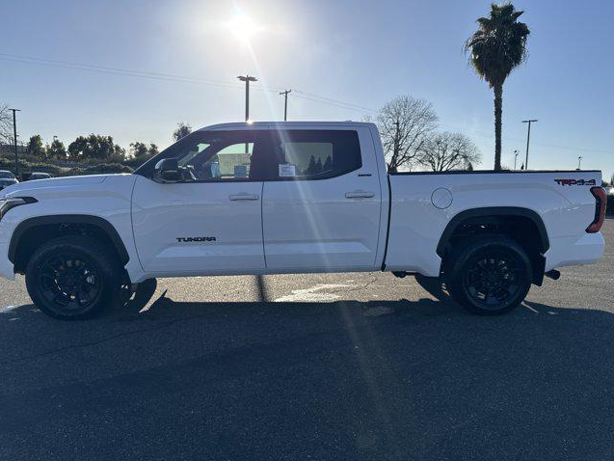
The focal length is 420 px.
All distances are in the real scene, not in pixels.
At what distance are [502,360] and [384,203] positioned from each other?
5.88ft

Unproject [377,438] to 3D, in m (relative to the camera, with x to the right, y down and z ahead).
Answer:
(0.42, 1.24, 2.51)

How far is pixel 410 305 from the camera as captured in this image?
5068 mm

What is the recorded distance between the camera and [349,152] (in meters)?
4.49

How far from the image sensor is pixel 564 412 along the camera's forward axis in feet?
9.23

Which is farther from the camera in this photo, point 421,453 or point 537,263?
point 537,263

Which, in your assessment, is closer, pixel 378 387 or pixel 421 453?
pixel 421 453

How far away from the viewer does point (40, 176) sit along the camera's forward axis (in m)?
34.1

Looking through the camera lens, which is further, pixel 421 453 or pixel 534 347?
pixel 534 347

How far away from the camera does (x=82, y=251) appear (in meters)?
4.27

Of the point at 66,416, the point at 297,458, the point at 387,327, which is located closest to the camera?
the point at 297,458

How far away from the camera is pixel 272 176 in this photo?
4355 millimetres

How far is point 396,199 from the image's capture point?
434 cm

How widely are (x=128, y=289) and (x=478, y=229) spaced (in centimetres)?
405

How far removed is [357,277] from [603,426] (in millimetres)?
4139

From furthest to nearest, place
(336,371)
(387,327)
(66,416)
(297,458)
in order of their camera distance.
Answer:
1. (387,327)
2. (336,371)
3. (66,416)
4. (297,458)

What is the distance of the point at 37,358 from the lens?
360 cm

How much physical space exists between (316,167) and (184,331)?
2151mm

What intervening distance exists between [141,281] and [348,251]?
2207mm

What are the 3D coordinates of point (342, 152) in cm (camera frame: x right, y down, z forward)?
(38, -83, 449)

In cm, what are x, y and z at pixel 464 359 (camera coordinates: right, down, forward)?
(134, 109, 358)

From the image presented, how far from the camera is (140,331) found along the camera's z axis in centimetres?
421

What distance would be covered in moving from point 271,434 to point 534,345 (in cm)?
266
